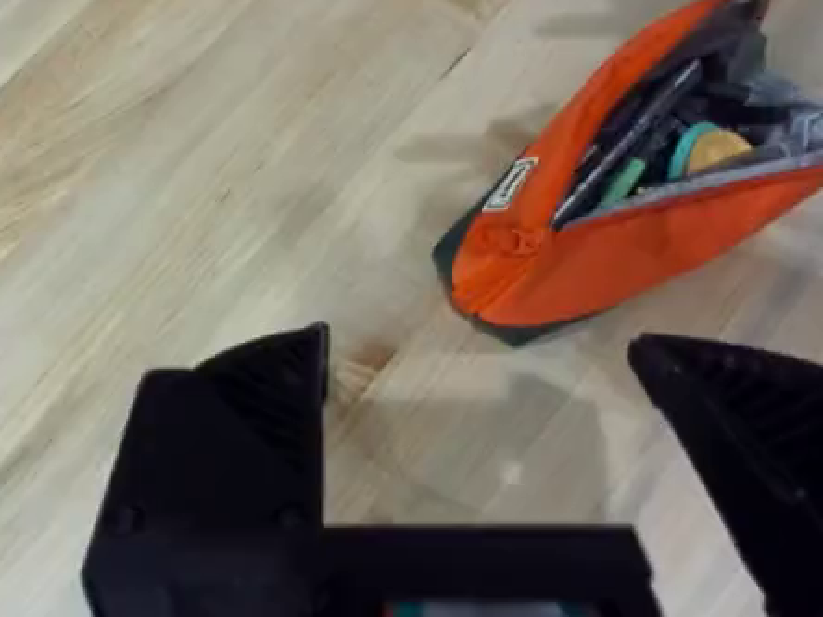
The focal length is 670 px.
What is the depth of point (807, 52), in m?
0.433
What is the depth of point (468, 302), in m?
0.367
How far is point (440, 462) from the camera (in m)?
0.382
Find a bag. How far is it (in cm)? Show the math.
Position in the image: (690, 145)
Opposite edges: (455, 303), (778, 76)
Apparent size = √((778 - 455)² + (303 - 76)²) = 395 px
True size ≈ 22.9 cm
Distance from the camera = focal length · true size / apparent size = 670 · 22.9 / 395 = 38.8 cm
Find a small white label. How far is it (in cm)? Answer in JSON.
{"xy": [505, 191], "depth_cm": 37.6}
